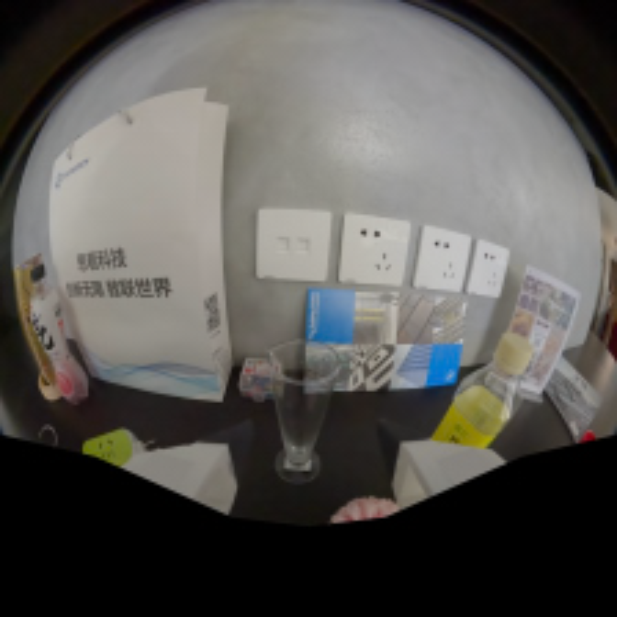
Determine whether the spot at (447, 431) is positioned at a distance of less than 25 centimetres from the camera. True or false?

True.

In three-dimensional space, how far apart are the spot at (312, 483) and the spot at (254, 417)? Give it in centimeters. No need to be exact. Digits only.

11

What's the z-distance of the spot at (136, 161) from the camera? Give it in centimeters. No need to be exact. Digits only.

14

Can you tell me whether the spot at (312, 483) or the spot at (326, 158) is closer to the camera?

spot at (312, 483)

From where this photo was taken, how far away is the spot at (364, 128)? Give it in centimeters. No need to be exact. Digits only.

22

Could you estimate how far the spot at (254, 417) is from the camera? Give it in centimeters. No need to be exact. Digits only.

27

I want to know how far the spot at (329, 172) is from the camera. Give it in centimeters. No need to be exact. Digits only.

25

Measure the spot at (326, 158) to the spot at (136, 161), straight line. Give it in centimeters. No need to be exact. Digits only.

21

